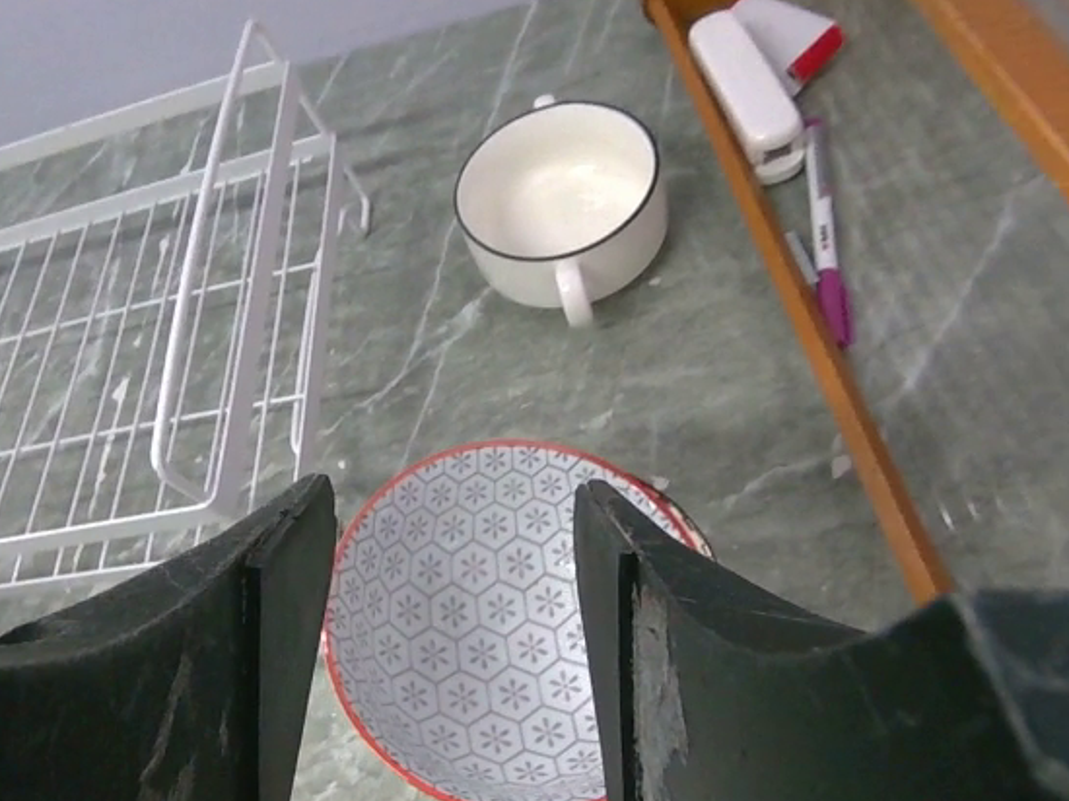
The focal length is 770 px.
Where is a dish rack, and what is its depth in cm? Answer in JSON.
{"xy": [61, 415], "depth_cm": 48.8}
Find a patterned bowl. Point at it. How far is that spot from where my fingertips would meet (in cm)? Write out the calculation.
Where the fingertips would meet: at (467, 487), depth ≈ 14.9 cm
Patterned bowl: at (457, 667), depth ≈ 23.5 cm
Ahead = object depth - fingertip depth = 23.5 - 14.9 = 8.6 cm
Right of the fingertips ≈ -0.5 cm
Down from the fingertips ≈ 6.5 cm
Distance = √(ahead² + right² + down²) = √(8.6² + (-0.5)² + 6.5²) = 10.8 cm
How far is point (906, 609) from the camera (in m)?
0.29
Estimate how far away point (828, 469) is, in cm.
32.9
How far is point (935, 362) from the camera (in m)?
0.34
